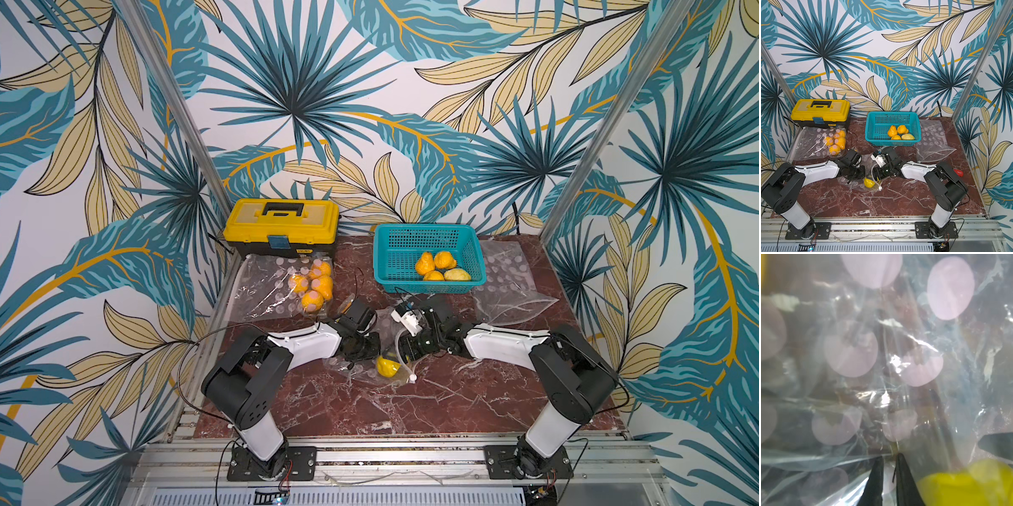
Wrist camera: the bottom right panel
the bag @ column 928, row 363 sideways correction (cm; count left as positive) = -2.7
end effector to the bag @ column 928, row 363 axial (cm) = 3.0
